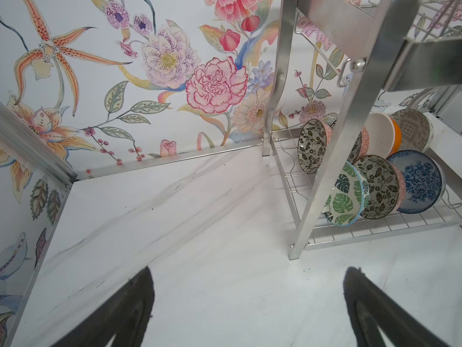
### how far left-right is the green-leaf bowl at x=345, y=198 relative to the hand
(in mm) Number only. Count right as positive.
186

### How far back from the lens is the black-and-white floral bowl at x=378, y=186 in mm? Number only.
361

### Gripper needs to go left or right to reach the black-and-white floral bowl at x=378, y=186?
right

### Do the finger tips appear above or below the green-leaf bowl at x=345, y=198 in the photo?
below

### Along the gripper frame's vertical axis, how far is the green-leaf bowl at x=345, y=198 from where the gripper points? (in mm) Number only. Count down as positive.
131

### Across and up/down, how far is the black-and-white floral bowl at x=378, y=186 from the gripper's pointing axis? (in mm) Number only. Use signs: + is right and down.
241, 102

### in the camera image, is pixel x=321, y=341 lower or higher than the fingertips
lower

